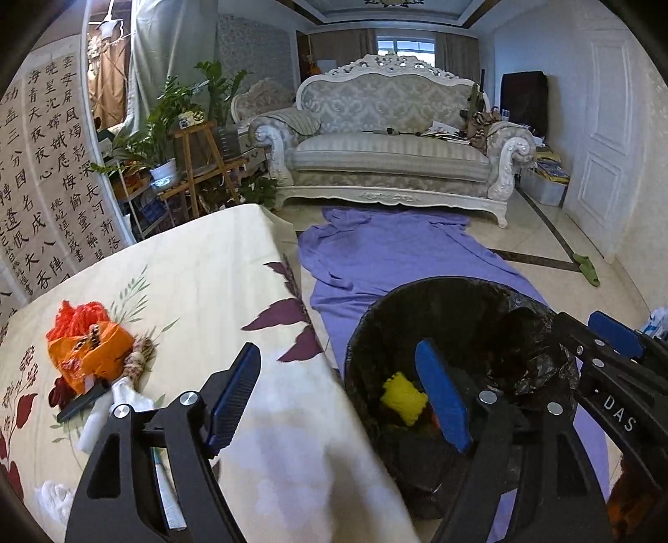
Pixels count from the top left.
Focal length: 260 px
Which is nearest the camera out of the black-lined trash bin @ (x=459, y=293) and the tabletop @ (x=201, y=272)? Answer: tabletop
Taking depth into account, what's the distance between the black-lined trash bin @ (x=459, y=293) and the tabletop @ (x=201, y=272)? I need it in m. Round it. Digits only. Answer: 0.3
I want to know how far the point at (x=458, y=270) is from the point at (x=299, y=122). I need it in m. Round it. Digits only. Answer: 1.4
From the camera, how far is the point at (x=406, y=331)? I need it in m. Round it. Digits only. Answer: 0.3
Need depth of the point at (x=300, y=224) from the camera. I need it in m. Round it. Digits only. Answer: 1.6
